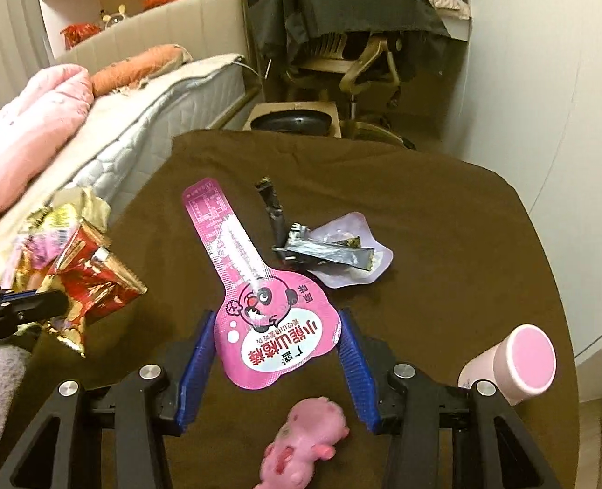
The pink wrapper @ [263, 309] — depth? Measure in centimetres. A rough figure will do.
11 centimetres.
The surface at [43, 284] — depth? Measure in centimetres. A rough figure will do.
14 centimetres.
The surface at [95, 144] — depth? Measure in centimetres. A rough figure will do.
49 centimetres.
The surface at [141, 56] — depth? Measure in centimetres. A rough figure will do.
91 centimetres.
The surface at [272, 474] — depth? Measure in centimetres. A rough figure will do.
12 centimetres.
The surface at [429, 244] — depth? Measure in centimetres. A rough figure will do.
28 centimetres.
